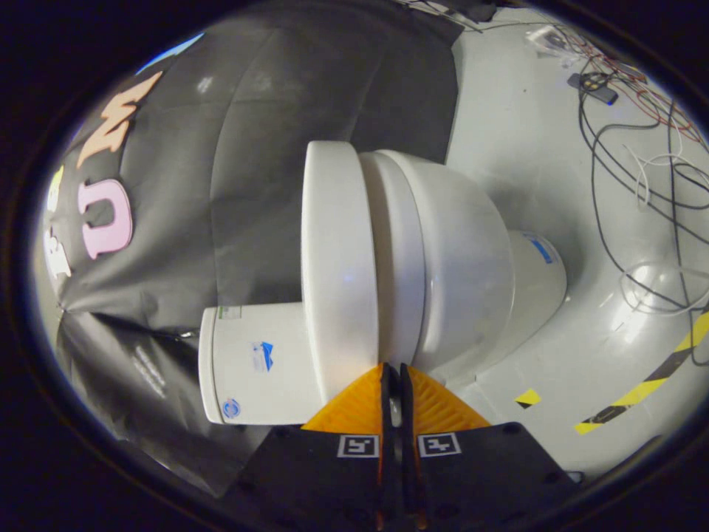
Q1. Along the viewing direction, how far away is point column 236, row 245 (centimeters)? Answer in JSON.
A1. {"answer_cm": 63.8}

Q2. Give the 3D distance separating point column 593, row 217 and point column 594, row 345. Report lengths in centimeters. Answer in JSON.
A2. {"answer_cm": 26.7}

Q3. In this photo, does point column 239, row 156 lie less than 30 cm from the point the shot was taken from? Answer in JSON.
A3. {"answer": false}

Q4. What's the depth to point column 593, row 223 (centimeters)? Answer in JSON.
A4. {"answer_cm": 25.4}

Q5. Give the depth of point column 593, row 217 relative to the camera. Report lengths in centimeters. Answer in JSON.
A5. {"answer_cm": 25.1}

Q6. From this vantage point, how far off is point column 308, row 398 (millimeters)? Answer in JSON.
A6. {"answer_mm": 416}

